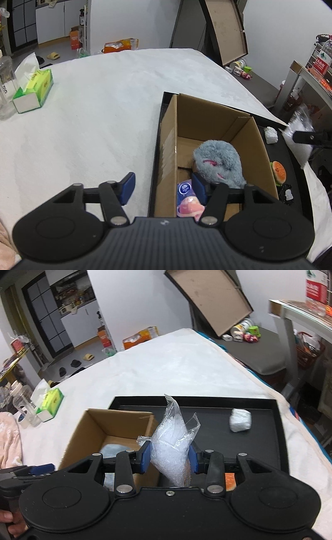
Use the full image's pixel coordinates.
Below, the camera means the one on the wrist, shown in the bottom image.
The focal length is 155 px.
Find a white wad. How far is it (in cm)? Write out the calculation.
Location: (240, 420)
Opposite edges: (240, 408), (240, 431)
Size in the image = 431 - 408 = 23 px
Real size: about 4.7 cm
Depth = focal length * real size / size in the image = 155 * 4.7 / 23 = 31.7 cm
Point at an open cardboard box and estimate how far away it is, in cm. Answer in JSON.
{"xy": [108, 424], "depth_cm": 30.9}
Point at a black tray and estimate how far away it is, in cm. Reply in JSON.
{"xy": [269, 436], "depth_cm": 27.8}
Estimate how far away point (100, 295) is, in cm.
108.2
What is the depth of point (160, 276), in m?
1.144
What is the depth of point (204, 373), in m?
0.459
